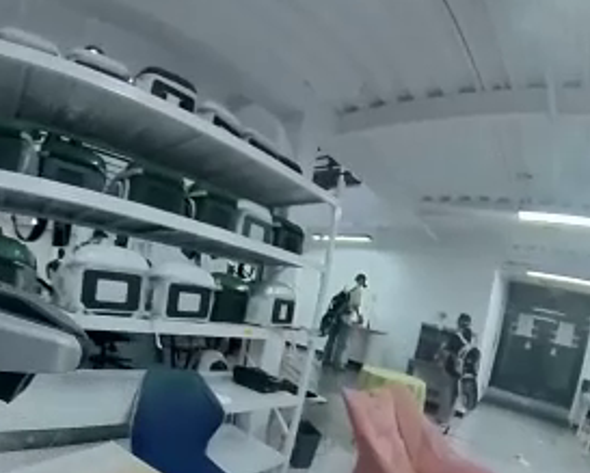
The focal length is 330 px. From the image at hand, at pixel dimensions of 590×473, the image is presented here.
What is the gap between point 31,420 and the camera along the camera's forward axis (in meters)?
0.781

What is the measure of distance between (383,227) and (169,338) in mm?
4518

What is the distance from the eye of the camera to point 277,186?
2004 mm

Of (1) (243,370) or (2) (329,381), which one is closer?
(1) (243,370)

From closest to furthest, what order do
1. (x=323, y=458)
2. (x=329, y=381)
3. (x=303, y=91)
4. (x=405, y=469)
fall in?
(x=405, y=469)
(x=323, y=458)
(x=303, y=91)
(x=329, y=381)

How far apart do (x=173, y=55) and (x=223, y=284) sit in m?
1.662

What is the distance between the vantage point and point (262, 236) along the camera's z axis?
1899 millimetres

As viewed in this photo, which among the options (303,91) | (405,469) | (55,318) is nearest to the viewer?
(55,318)

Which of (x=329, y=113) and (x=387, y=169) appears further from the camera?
(x=387, y=169)

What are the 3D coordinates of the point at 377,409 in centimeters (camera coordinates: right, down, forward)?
(42.1, 79.4, 140.7)

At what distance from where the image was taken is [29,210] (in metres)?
1.254

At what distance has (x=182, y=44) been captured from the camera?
2.051m

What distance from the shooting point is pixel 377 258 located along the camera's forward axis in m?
5.815

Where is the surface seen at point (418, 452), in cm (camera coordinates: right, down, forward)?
(68.3, 105.0, 140.7)

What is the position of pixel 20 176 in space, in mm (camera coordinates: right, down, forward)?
(-825, -248, 836)

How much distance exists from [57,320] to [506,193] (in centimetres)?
445.5

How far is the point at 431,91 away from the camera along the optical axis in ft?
8.293

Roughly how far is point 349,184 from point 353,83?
9.474 ft

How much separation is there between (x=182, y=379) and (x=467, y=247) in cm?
506.4

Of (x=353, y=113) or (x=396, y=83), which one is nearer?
(x=396, y=83)

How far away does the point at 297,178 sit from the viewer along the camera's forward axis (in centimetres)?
186.2

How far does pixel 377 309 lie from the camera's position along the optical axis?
5516 millimetres

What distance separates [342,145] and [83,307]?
2756 millimetres
